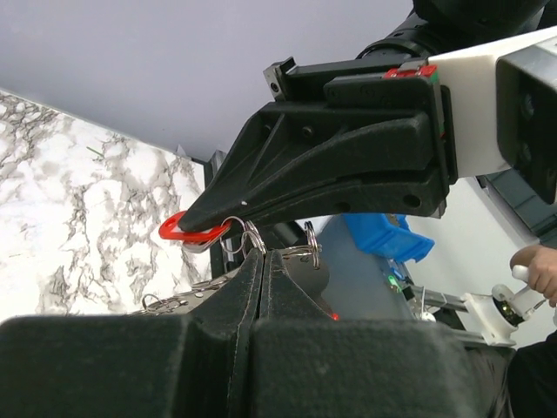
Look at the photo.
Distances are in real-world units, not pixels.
The segment joining the spot at pixel [90, 170] and the spot at pixel [296, 23] has a length of 42.7 cm.
The distance between the camera and the spot at pixel [384, 203] comes out to 15.7 cm.
Seen from the camera, the spot at pixel [520, 120] lies at a depth of 12.1 cm.
The spot at pixel [302, 329] and the spot at pixel [520, 120] sit about 13.0 cm from each other.
Comparing the spot at pixel [90, 170] and the spot at pixel [506, 212], the more distant object is the spot at pixel [506, 212].
The spot at pixel [296, 23] appears at a camera distance of 59.6 cm.
Seen from the camera, the spot at pixel [47, 128] lies at a depth of 53.5 cm.
The depth at the spot at pixel [302, 329] is 3.2 cm.
